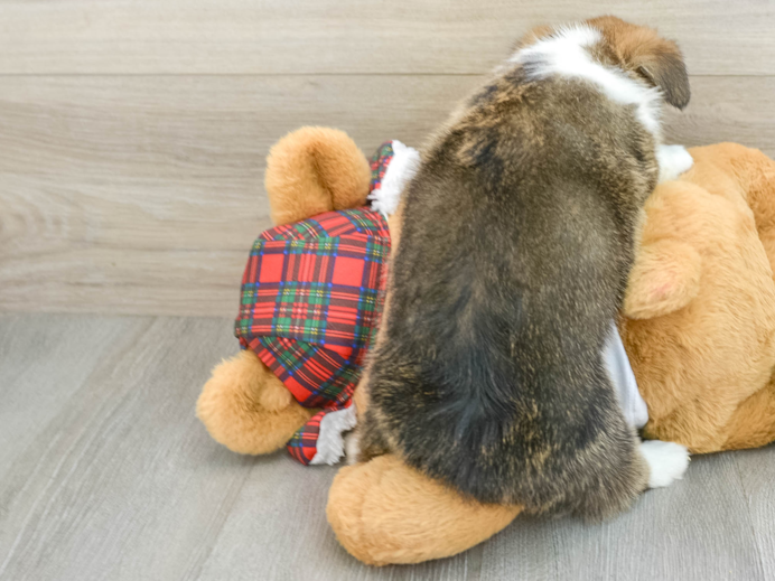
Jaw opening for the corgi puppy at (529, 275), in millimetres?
Approx. 114 mm.
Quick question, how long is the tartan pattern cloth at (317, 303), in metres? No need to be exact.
Approx. 0.18 m.
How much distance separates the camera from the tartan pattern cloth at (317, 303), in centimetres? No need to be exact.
Approx. 55 cm.
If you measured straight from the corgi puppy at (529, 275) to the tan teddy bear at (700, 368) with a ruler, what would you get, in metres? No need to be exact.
Approx. 0.12 m.
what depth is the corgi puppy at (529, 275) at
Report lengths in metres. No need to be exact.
Approx. 0.46 m.
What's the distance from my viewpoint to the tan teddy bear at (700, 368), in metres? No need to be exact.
Approx. 0.52 m.
